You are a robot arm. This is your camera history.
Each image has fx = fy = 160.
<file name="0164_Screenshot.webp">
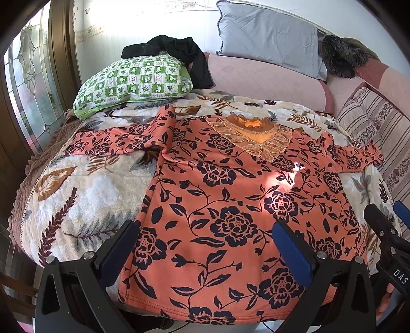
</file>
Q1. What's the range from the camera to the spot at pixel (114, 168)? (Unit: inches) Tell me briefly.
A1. Roughly 12.2 inches.

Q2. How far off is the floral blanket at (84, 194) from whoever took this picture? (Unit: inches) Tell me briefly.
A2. Depth: 10.4 inches.

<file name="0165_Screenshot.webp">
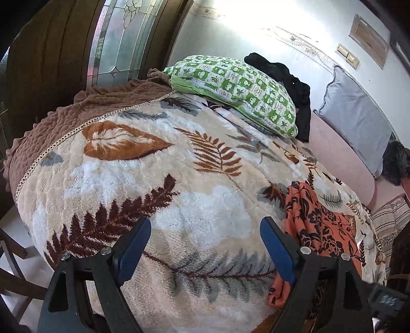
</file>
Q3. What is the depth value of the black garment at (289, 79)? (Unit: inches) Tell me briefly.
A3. Estimated at 20.6 inches.

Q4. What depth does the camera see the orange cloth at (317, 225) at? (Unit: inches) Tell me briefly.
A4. About 7.6 inches from the camera.

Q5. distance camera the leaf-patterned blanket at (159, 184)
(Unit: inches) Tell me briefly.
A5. The camera is 8.2 inches from the leaf-patterned blanket at (159, 184).

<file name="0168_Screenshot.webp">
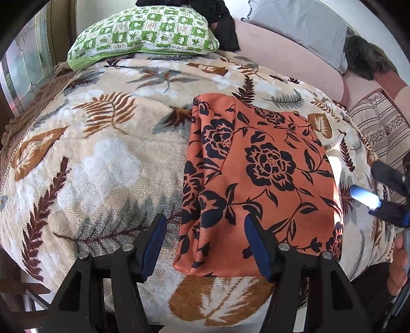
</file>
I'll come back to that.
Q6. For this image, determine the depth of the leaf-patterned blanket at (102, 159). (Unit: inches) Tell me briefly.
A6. 6.9 inches, roughly.

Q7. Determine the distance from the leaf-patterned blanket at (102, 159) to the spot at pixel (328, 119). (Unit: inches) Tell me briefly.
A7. 26.3 inches or so.

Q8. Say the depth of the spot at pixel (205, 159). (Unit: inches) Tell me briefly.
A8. 6.5 inches, roughly.

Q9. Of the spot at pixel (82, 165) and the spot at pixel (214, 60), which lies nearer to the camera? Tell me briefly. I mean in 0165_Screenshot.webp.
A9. the spot at pixel (82, 165)

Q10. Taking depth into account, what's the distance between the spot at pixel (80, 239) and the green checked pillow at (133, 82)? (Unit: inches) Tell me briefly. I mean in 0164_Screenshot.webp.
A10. The distance is about 20.3 inches.

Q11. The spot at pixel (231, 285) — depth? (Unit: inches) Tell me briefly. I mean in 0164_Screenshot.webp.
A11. I'd estimate 7.2 inches.

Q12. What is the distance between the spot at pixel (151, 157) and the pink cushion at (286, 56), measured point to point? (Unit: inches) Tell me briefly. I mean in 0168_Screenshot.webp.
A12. 26.2 inches

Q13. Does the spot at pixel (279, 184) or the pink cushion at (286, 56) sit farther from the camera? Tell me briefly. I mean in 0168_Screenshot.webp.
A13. the pink cushion at (286, 56)

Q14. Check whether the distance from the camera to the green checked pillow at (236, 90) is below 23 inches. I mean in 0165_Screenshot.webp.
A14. yes

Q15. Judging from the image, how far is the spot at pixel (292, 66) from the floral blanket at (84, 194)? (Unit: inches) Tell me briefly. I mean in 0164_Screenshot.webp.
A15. I get 38.8 inches.

